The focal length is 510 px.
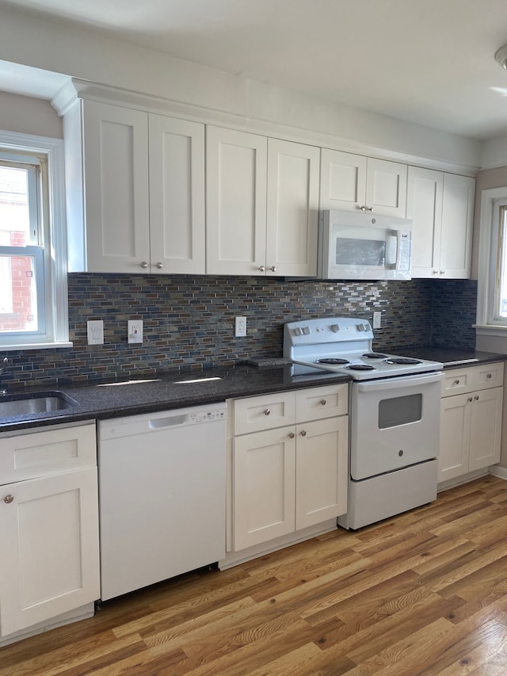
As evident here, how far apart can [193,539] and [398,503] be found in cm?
132

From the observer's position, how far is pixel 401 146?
3.19m

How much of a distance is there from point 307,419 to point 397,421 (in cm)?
65

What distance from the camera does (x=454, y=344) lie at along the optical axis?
3.95m

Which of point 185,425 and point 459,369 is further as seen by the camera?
point 459,369

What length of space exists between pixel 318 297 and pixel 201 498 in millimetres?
1597

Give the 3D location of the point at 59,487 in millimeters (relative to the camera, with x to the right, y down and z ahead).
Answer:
(-713, 549, 1876)

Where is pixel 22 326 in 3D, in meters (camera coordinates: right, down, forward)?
(-1.10, -0.05, 2.44)

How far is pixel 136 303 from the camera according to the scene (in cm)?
263

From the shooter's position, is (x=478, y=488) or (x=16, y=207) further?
(x=478, y=488)

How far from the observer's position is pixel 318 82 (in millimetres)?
2607

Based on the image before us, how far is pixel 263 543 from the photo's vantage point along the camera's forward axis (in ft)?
8.29

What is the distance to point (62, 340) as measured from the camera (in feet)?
8.07

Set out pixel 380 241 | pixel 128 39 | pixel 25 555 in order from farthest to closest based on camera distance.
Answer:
pixel 380 241
pixel 128 39
pixel 25 555

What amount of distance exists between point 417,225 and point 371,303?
61 centimetres

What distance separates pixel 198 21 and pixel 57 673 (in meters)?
2.44

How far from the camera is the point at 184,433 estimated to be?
2164 mm

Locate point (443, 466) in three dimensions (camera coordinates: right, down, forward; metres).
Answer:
(1.22, 0.82, 3.28)

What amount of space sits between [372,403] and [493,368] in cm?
125

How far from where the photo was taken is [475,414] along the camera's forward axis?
3439 millimetres

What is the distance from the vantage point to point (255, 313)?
305 centimetres

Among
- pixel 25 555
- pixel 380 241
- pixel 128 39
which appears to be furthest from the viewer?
pixel 380 241
